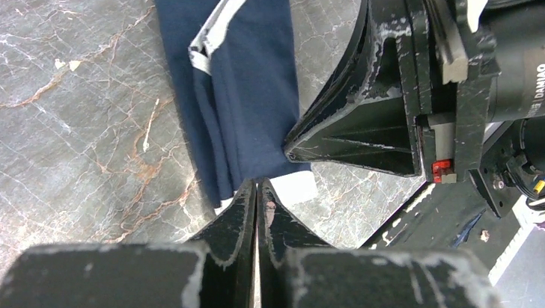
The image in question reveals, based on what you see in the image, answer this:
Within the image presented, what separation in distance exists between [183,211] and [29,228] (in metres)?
0.080

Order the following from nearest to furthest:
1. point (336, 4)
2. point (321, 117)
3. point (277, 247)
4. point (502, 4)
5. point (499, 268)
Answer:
1. point (277, 247)
2. point (502, 4)
3. point (321, 117)
4. point (336, 4)
5. point (499, 268)

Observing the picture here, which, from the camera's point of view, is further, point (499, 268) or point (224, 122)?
point (499, 268)

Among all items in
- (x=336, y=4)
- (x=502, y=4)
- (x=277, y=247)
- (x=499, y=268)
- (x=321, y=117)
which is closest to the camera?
(x=277, y=247)

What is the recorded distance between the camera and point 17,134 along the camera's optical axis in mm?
162

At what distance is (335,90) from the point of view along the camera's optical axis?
0.556ft

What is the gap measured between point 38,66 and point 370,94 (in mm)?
173

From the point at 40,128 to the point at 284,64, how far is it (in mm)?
158

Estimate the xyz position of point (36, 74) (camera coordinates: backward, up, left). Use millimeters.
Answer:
(-168, 43, 128)

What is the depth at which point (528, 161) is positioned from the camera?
357 mm

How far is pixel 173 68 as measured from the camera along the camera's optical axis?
20.0 cm

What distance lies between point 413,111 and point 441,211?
0.697 feet

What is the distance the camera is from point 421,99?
0.422ft

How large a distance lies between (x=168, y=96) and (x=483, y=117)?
0.543ft

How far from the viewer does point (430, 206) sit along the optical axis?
0.303 meters

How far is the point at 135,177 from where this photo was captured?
188 mm

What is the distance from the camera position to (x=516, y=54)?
0.116m

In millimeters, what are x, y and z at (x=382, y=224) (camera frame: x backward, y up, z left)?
(-276, -59, -92)

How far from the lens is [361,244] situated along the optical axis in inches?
10.32

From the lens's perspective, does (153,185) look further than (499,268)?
No

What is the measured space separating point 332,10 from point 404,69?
17.6 centimetres

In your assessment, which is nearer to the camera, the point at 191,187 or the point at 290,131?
the point at 191,187

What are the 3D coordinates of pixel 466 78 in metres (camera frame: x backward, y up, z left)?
(-0.104, 0.024, -0.062)
